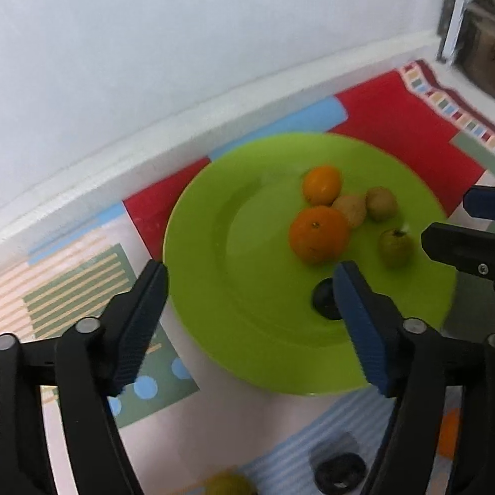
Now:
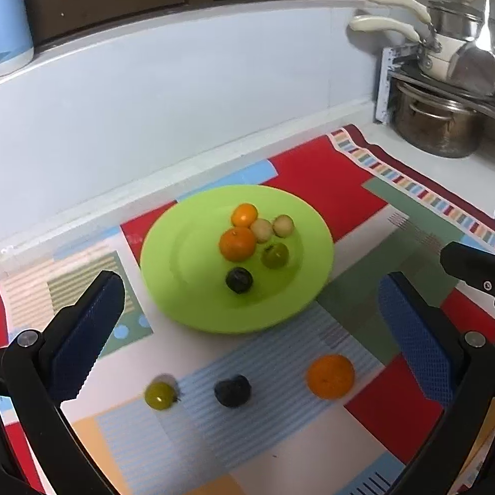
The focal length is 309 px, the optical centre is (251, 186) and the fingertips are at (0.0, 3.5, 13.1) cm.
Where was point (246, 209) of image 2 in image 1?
[326, 174]
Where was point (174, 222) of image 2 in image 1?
[211, 194]
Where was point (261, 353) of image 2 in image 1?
[372, 417]
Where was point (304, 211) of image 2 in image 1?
[405, 178]
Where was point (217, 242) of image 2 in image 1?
[285, 231]
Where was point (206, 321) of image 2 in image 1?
[278, 371]
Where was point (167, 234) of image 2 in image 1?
[203, 215]
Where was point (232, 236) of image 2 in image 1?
[311, 219]
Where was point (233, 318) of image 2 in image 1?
[321, 364]
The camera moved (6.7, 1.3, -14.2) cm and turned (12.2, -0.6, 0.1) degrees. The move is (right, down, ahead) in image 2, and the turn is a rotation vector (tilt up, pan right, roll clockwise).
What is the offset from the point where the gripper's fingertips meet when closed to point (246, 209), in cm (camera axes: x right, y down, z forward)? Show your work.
Same point in image 1: (326, 174)
Lens distortion: small
Corrected for the turn = (326, 174) rotated by (-12.2, 0.6, -0.1) degrees = (331, 240)
Parallax in x = 331 - 246 = 85 px
Pixels from centre = 331 - 251 = 80 px
Depth = (focal length × move right - pixels from centre × move ahead) / parallax = (309 × 6.7 - 80 × (-14.2)) / 85 = (2070.3 - (-1136)) / 85 = 3206.3 / 85 = 37.7 cm
Right of the camera = (x - centre x) × depth / focal length = (246 - 251) × 37.7 / 309 = -0.6 cm
Down from the camera = (y - centre y) × depth / focal length = (209 - 186) × 37.7 / 309 = 2.8 cm
From the fingertips = (right, down, depth) - fingertips = (-0.6, 2.8, 37.7) - (0.0, 3.5, 13.1) = (-0.6, -0.7, 24.6) cm
If I closed now, would that point be between the fingertips? no
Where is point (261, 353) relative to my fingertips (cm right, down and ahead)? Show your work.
Same point in image 1: (372, 417)
Lens distortion: too large to triangulate
Depth ≈ 25.5 cm
Right of the camera ≈ 0.9 cm
Down from the camera ≈ 15.5 cm
From the fingertips = (right, down, depth) - fingertips = (0.9, 15.5, 25.5) - (0.0, 3.5, 13.1) = (0.9, 12.0, 12.4) cm
If I closed now, would that point be between the fingertips? no
